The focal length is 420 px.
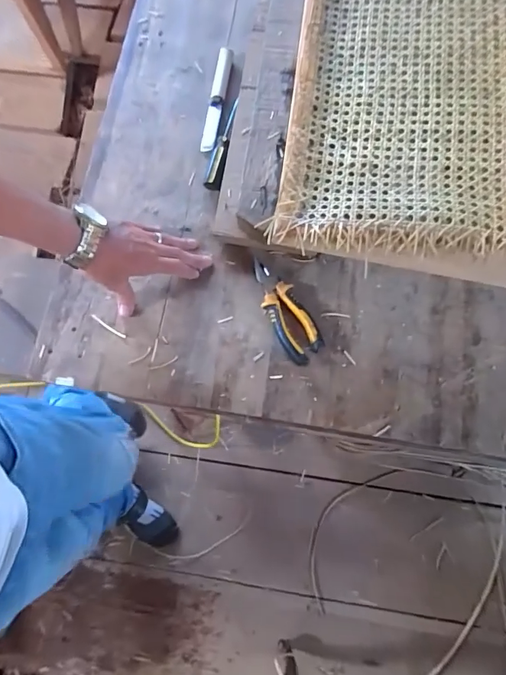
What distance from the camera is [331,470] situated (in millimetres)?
1251

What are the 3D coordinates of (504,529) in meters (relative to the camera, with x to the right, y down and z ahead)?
(0.698, 0.533, 1.173)

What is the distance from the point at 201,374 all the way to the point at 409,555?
960mm

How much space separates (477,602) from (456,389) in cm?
89.6

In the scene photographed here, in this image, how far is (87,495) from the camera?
650 mm

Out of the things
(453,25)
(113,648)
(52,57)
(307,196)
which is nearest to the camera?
(307,196)

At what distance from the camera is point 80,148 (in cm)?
144.0

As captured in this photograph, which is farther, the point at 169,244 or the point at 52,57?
the point at 52,57

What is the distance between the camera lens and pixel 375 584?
1.177 meters

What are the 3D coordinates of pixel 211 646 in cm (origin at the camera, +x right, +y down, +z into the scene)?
(-11.5, 85.4, 116.6)

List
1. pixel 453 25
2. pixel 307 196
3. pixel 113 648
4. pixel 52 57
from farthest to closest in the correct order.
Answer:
1. pixel 52 57
2. pixel 113 648
3. pixel 453 25
4. pixel 307 196

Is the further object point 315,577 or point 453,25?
point 315,577

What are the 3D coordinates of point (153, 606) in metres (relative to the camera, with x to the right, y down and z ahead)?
(-0.285, 0.774, 1.215)

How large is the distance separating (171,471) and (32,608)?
1.779 ft

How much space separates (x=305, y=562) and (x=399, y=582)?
26.0 cm

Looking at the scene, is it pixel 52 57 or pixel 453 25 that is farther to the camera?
pixel 52 57

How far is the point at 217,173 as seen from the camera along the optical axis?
0.655m

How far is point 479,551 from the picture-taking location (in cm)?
113.2

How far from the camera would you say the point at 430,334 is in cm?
58.4

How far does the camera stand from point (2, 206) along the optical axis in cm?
40.2

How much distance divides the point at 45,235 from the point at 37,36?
1332 mm

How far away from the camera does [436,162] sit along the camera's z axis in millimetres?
524

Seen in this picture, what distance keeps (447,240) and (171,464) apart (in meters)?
1.062
